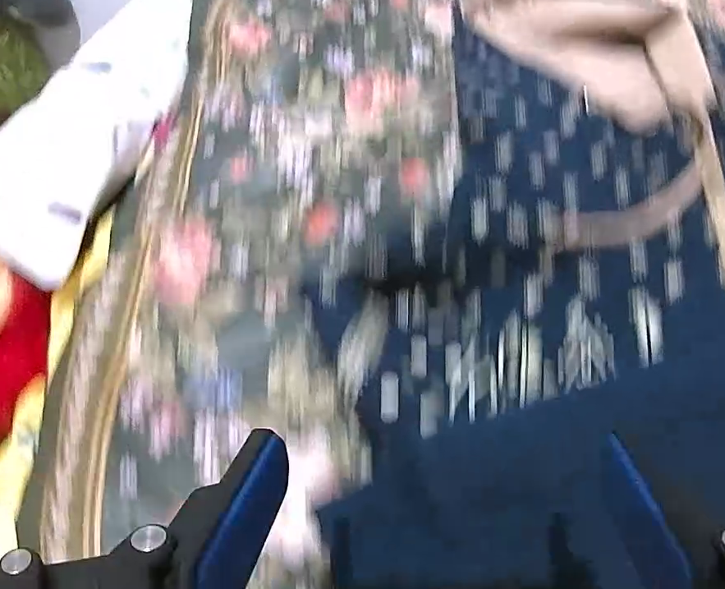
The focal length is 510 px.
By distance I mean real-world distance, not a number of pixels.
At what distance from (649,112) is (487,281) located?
145 mm

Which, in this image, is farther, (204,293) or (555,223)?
(204,293)

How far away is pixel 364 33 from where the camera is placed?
0.435 metres

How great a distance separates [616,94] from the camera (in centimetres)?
26.9

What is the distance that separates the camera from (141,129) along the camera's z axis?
0.450 metres

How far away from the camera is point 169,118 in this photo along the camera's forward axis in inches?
17.94

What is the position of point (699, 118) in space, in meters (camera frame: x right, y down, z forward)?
(0.183, -0.101, 0.223)

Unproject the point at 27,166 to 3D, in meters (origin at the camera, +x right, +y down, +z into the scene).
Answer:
(-0.330, -0.122, 0.399)

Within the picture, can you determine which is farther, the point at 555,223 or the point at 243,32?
the point at 243,32

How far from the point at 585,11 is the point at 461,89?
0.137 m

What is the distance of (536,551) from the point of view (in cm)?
17.6

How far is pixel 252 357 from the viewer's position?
0.878 feet

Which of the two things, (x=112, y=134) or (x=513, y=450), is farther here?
(x=112, y=134)

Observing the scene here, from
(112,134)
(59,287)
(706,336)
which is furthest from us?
(112,134)

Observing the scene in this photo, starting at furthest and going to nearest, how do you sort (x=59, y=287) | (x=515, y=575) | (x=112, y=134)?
(x=112, y=134) → (x=59, y=287) → (x=515, y=575)

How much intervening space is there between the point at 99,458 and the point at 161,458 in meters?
0.033

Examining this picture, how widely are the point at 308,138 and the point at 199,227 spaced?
0.113m

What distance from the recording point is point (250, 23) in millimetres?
455

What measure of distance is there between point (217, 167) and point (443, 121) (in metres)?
0.174

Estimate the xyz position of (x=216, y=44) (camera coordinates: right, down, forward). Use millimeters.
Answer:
(-156, -250, 454)

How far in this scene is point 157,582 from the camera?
0.068 m

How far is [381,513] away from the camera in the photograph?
206mm

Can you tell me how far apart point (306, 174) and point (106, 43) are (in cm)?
43.8
